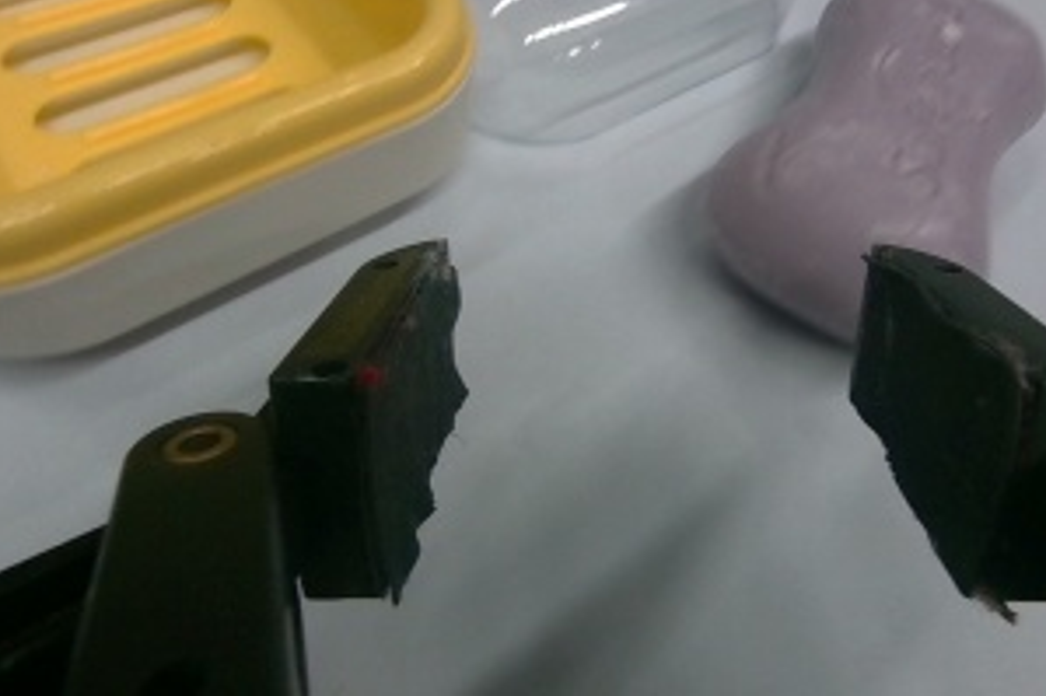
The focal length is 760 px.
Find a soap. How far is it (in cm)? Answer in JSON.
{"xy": [897, 148], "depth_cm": 13.4}
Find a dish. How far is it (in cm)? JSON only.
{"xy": [124, 82], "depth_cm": 14.7}
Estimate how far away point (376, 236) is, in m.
0.146
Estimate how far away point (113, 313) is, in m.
0.117
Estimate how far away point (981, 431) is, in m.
0.074
